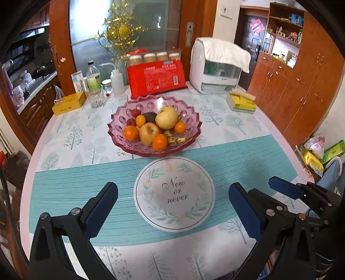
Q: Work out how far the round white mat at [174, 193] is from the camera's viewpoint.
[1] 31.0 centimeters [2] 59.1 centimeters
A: [1]
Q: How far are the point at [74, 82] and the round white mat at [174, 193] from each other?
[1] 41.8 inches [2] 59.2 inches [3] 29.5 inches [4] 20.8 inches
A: [3]
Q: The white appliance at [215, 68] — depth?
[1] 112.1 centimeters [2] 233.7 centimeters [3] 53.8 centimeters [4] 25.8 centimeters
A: [3]
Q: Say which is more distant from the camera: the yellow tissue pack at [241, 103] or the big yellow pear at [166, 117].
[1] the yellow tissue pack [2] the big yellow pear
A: [1]
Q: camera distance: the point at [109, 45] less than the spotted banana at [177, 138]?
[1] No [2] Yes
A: [1]
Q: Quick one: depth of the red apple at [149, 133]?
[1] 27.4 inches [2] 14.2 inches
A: [2]
